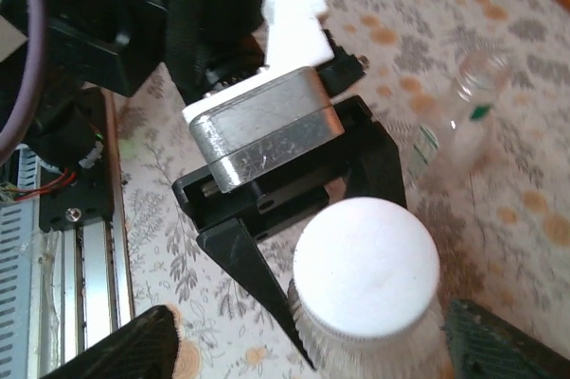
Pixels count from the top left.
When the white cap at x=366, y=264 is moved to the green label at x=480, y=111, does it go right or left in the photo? right
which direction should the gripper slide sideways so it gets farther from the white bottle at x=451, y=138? left
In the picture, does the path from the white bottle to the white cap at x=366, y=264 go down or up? down
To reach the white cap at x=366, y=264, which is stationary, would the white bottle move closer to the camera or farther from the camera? closer
